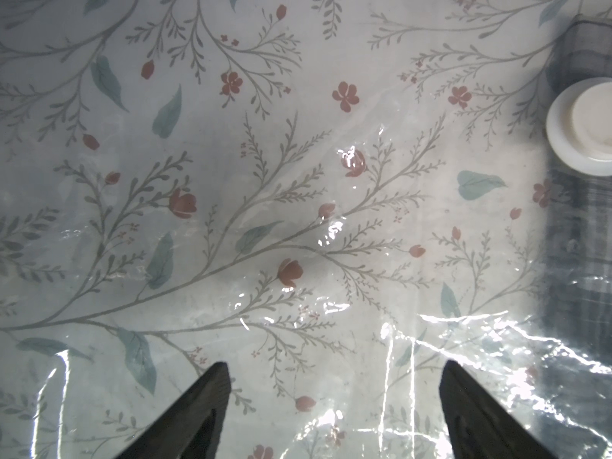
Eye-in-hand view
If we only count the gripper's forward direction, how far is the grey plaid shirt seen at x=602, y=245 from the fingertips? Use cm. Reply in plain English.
The grey plaid shirt seen at x=602, y=245 lies ahead of the gripper tips, along the gripper axis, by 7.0 cm.
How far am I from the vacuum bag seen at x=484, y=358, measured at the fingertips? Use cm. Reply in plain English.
The separation between the fingertips and the vacuum bag seen at x=484, y=358 measures 12.0 cm.
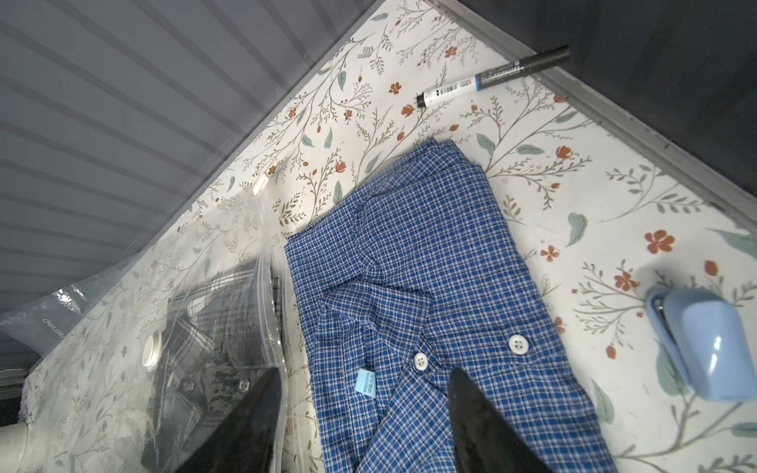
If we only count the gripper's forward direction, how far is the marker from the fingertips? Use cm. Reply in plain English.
The marker lies ahead of the gripper tips, along the gripper axis, by 26.4 cm.
